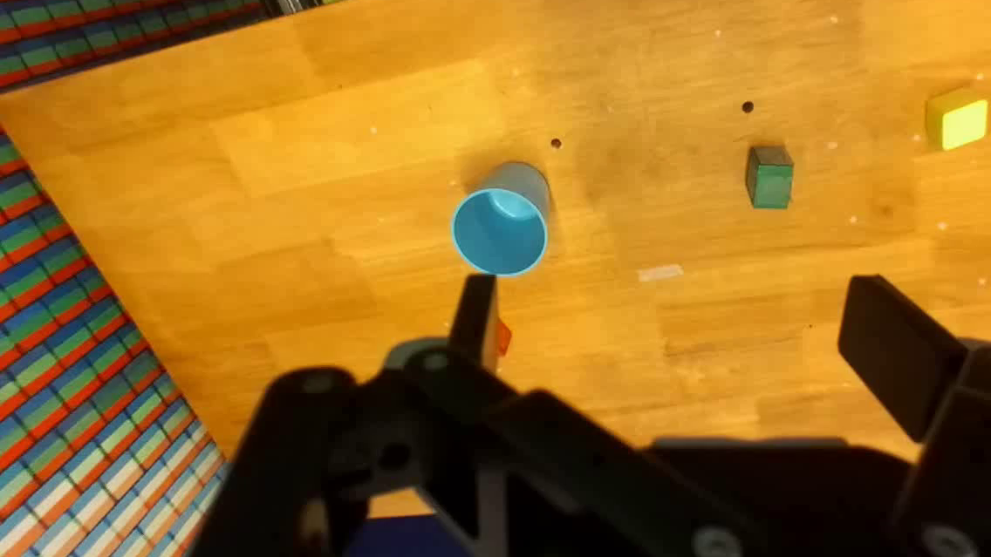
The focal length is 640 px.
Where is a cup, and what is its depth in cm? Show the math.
Location: (498, 227)
Edges: (468, 263), (547, 184)
Apparent size = sqrt((547 - 468)**2 + (263 - 184)**2) = 112 px
Real size ~ 9.9 cm
Distance from the camera = focal length * real size / apparent size = 640 * 9.9 / 112 = 56.6 cm
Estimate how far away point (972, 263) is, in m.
0.579
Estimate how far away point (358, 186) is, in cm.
63.3
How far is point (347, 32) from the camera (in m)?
0.558
